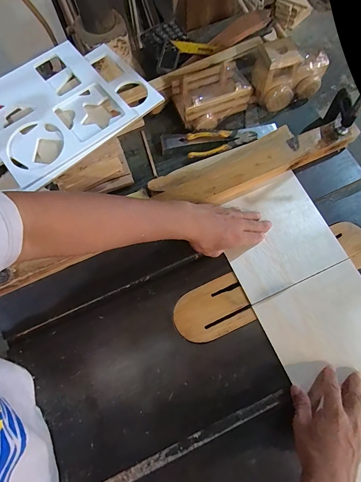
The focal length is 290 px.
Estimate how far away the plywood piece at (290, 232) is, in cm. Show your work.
Edges: (228, 261), (320, 214)
Actual span ≈ 19.7 cm
Apparent span = √((320 - 228)² + (261 - 214)²) = 103 px
Distance from the camera = focal length × actual span / apparent span = 290 × 19.7 / 103 = 55.5 cm
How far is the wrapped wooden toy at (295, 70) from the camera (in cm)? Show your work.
Edges: (252, 72), (325, 72)
Actual span ≈ 14.8 cm
Apparent span = 325 - 252 = 73 px
Distance from the camera = focal length × actual span / apparent span = 290 × 14.8 / 73 = 58.8 cm
